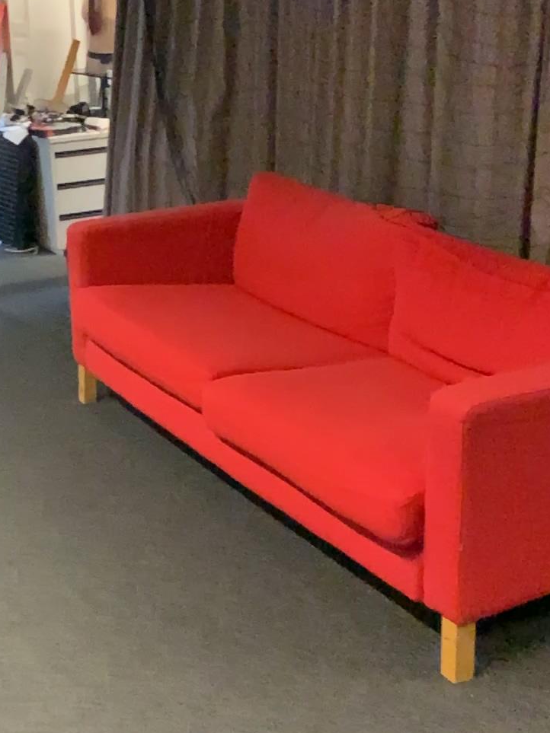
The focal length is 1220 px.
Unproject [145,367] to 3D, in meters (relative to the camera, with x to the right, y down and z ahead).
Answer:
(-0.39, 0.00, 3.63)

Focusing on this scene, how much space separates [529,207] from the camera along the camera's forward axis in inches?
142

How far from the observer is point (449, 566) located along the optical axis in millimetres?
2518

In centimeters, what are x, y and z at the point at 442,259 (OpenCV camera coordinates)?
(46, -30, 342)

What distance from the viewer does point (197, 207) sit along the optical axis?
4336 mm

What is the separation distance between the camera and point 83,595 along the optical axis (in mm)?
2947

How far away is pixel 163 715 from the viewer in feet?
8.17

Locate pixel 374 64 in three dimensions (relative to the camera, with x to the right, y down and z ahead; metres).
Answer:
(0.34, -1.03, 4.21)

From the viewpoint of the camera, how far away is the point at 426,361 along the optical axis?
327 cm

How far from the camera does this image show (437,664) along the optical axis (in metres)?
2.60

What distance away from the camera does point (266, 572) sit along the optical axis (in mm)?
3067

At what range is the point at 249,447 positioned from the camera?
3.15 meters
